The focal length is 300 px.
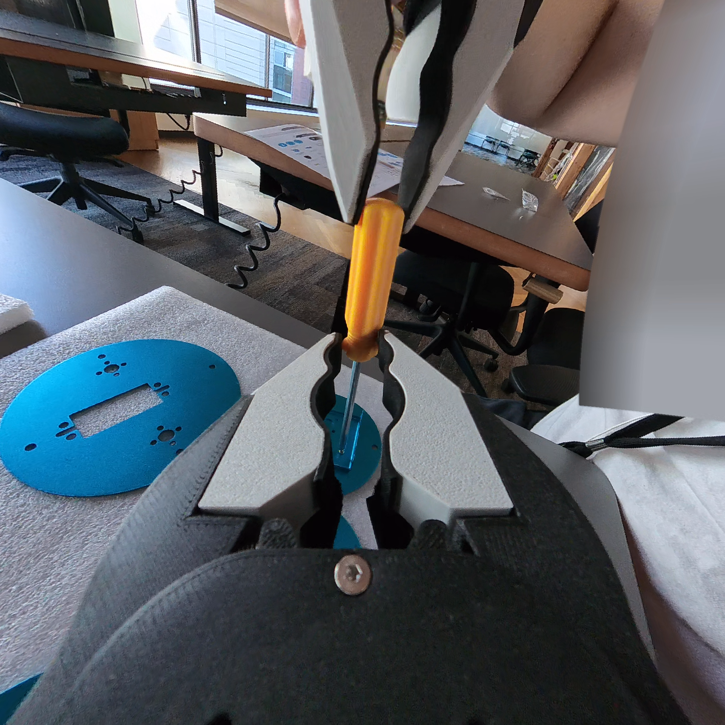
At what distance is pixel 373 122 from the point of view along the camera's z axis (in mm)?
92

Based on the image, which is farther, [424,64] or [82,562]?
[82,562]

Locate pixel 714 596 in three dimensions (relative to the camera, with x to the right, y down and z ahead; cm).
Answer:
(20.5, 13.6, 17.7)

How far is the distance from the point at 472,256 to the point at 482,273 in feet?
1.390

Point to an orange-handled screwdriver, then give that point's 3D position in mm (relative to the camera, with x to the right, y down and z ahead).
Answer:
(372,274), at (4, -34, 119)

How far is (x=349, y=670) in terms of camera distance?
41 millimetres

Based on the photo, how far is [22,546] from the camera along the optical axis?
0.132m

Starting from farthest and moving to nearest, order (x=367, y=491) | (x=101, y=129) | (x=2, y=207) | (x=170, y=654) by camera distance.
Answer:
(x=101, y=129), (x=2, y=207), (x=367, y=491), (x=170, y=654)

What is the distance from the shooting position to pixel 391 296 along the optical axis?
1817 mm

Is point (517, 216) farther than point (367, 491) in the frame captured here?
Yes

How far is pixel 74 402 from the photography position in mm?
182

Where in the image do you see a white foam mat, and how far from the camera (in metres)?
[157,313], 0.256 metres

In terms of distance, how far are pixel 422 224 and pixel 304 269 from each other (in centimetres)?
144.6

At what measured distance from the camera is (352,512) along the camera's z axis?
17.6cm

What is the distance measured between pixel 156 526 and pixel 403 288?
6.588 ft

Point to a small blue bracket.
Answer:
(353, 440)

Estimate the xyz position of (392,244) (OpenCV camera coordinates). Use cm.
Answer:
(1.1, -4.4, 11.4)

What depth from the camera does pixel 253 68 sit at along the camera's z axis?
384.9 cm

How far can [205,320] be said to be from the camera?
26.5 cm

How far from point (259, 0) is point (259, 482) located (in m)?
5.291
